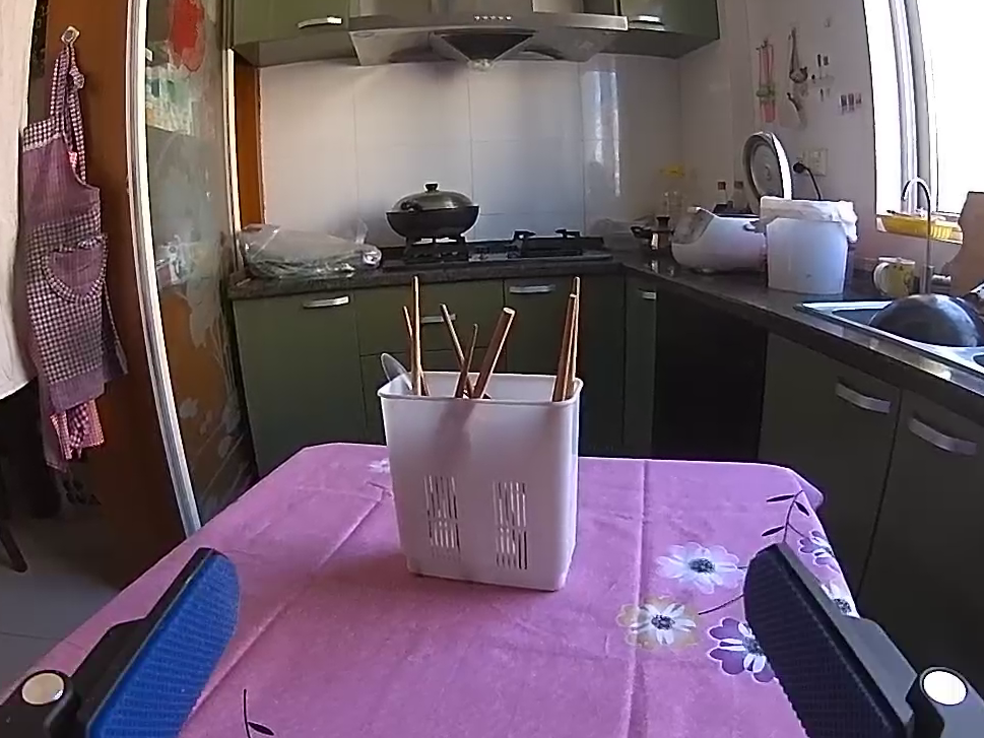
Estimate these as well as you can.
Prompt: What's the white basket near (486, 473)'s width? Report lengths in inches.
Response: 5.6

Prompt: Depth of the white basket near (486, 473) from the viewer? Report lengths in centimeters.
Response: 45.1

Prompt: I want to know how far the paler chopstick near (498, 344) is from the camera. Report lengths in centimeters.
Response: 41.7

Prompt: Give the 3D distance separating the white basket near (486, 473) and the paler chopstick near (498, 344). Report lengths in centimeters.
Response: 9.7

